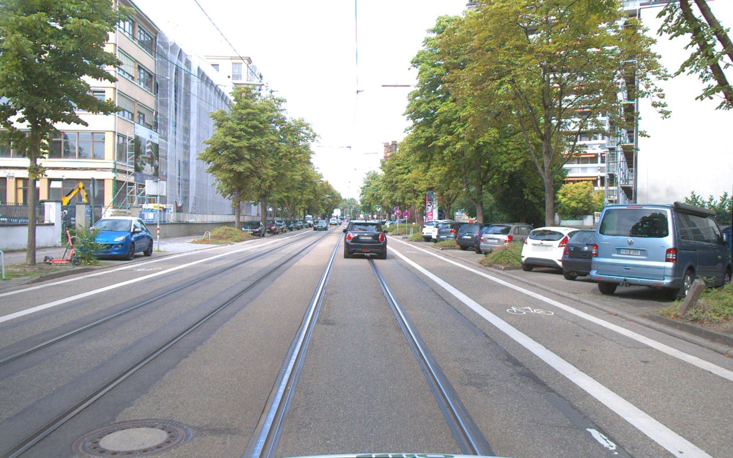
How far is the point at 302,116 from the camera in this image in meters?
61.4

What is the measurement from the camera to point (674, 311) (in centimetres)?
987

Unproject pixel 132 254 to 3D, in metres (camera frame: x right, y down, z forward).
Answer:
(-8.66, 1.00, 22.20)

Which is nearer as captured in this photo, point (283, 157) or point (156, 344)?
point (156, 344)

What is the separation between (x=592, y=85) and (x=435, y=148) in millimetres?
20563

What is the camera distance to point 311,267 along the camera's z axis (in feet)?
61.4

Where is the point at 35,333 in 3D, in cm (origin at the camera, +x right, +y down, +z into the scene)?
(-437, 134, 800)

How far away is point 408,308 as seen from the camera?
10.6 meters

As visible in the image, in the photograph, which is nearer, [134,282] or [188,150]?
[134,282]

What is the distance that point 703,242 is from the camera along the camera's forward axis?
1350 centimetres

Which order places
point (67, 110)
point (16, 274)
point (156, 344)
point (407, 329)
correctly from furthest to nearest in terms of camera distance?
point (67, 110)
point (16, 274)
point (407, 329)
point (156, 344)

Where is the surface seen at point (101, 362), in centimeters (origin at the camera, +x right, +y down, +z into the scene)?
(-284, 137, 646)

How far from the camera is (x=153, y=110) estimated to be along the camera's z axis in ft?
224

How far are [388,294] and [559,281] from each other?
5.73m

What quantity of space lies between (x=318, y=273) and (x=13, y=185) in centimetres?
5067

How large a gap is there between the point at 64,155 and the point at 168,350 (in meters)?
67.0

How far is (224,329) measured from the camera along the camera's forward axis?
830 centimetres

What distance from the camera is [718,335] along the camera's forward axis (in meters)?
8.35

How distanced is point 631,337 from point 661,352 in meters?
0.89

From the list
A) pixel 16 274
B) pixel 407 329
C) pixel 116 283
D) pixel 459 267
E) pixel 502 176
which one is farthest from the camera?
pixel 502 176

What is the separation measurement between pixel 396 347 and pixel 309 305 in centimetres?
380

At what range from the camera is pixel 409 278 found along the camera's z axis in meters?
15.9

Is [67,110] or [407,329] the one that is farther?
[67,110]
